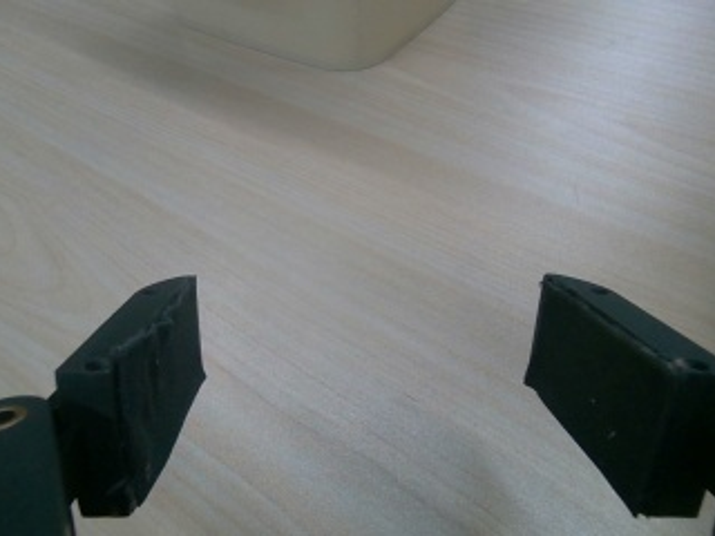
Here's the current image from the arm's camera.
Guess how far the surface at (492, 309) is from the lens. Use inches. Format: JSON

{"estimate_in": 6.1}

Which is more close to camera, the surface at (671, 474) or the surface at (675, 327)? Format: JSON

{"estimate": "surface at (671, 474)"}

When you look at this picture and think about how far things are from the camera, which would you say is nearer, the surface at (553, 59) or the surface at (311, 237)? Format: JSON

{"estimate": "surface at (311, 237)"}

